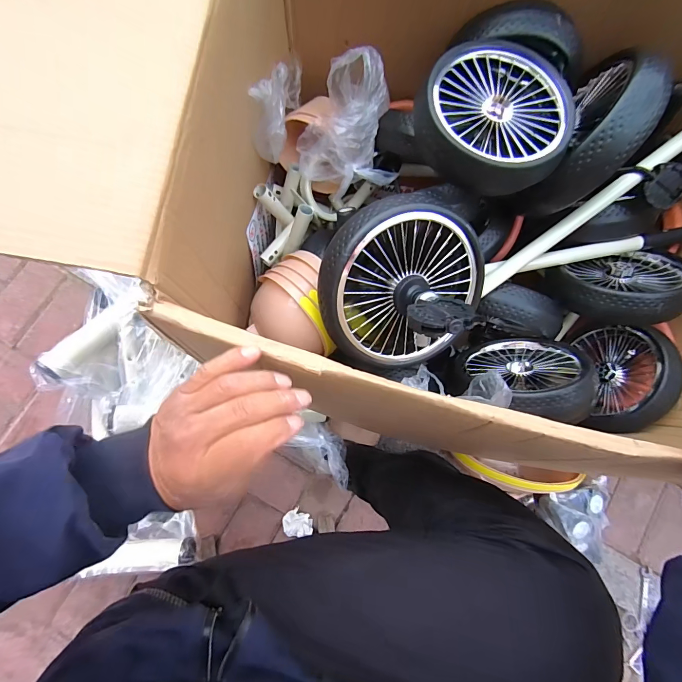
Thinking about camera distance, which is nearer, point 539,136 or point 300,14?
point 539,136

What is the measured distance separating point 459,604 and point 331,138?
0.609 metres

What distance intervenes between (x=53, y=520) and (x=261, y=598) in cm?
19.2

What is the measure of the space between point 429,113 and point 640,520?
941 millimetres

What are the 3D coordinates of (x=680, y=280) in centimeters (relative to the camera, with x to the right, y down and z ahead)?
(53.0, -9.5, 56.3)

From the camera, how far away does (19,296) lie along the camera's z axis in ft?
2.581

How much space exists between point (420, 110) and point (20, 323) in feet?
2.923

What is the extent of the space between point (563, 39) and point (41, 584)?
2.584 ft

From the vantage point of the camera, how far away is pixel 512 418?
29.6cm

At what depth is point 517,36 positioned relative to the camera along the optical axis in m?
0.483

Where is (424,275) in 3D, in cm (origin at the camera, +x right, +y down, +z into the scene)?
(11.4, -9.0, 49.6)

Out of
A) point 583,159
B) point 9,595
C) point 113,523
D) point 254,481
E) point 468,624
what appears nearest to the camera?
point 9,595

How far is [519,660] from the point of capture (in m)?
0.315

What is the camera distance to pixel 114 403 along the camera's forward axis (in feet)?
1.836

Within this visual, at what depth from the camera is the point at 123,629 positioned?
28.6 cm

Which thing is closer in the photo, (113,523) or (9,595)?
(9,595)

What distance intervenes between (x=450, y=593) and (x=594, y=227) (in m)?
0.585

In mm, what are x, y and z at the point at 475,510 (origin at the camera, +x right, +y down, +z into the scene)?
(156, 198, 419)

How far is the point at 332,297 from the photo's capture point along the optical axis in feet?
1.524

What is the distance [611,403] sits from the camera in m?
0.655

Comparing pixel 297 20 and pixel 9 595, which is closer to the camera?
pixel 9 595

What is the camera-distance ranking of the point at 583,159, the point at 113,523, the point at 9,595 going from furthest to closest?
the point at 583,159 → the point at 113,523 → the point at 9,595

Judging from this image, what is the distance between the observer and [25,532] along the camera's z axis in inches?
8.85
